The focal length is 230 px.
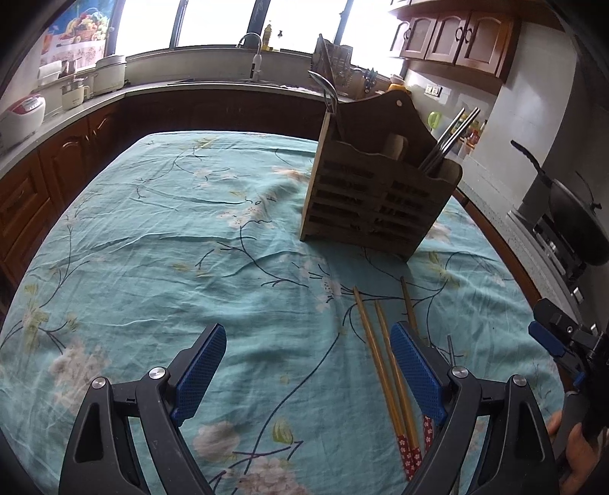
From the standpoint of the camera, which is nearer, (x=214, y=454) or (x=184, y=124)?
(x=214, y=454)

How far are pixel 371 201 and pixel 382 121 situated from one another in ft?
0.311

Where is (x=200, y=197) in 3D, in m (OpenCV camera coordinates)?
(-0.144, -0.082, 0.300)

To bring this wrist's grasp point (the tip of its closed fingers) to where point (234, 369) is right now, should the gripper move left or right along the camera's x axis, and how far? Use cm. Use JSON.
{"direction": "left", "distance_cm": 5.6}

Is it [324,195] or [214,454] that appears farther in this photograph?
[324,195]

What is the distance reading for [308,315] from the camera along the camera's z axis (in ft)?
0.733

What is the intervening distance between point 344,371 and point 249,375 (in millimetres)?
80

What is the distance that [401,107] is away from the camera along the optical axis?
0.217 meters

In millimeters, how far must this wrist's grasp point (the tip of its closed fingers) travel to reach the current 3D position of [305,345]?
81

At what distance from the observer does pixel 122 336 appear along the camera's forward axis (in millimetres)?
157

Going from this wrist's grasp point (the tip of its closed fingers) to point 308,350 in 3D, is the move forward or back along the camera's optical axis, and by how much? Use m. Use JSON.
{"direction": "forward", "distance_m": 0.067}

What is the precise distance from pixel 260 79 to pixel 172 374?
1.716m

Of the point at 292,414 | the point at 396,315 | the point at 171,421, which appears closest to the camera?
the point at 171,421

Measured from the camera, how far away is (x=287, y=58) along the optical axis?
1.171 m

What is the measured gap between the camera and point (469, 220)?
1.472 ft

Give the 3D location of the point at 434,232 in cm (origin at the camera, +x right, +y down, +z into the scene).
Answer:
(22.1, -4.4, 37.4)

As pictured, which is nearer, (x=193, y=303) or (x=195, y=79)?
(x=193, y=303)

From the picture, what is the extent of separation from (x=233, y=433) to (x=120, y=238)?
239 mm

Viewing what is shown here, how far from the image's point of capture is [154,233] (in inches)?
9.42

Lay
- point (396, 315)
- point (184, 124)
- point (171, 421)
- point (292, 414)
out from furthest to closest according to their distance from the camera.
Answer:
point (184, 124)
point (396, 315)
point (292, 414)
point (171, 421)

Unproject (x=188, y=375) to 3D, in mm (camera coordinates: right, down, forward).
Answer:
(-42, 41, 71)

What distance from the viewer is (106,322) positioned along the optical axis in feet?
0.519

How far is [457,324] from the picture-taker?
0.252 meters

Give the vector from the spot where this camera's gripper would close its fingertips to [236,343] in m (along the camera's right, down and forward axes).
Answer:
(-0.058, 0.036, 0.056)

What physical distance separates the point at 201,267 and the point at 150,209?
0.124m

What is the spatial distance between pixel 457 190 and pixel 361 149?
0.525 metres

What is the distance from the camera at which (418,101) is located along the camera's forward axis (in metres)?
1.370
